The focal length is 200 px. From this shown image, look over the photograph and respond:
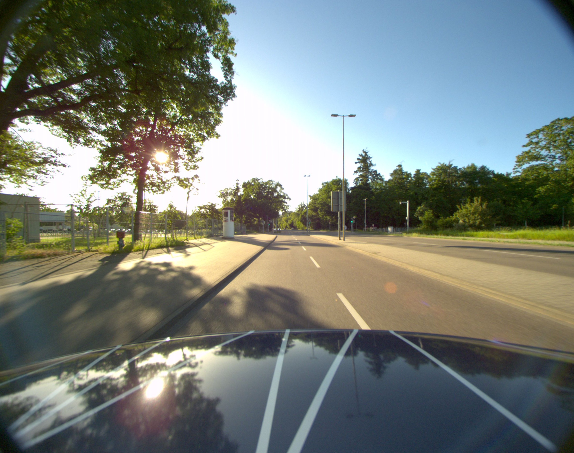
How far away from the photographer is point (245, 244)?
1864 centimetres

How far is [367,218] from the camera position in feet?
217

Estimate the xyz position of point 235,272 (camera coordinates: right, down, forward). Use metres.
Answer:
(-1.93, 1.59, 7.32)

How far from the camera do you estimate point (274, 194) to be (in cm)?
7994

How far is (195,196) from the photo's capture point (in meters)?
74.8

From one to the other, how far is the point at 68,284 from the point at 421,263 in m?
11.6

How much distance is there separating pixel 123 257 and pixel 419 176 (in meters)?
77.6

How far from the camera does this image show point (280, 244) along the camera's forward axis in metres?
20.5

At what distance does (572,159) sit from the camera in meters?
38.1

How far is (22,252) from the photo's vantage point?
8.37 m

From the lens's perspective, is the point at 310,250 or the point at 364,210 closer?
the point at 310,250

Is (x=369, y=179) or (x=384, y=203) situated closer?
(x=384, y=203)

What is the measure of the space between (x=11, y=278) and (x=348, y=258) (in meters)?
12.6

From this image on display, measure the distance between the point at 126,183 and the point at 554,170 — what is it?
83.6 meters

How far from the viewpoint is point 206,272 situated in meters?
7.28

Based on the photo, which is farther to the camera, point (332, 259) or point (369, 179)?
point (369, 179)

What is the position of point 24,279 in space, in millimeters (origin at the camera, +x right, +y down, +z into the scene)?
(-7817, 1490, 5975)

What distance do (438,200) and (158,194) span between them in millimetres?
76789

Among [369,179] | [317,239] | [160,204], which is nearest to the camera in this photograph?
[317,239]

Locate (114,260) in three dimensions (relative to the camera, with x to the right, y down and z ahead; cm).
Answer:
(-810, 146, 939)

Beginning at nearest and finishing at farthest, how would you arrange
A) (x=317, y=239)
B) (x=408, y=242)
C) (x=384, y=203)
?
(x=408, y=242)
(x=317, y=239)
(x=384, y=203)

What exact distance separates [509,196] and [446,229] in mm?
59570

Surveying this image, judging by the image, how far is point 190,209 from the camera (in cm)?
3833
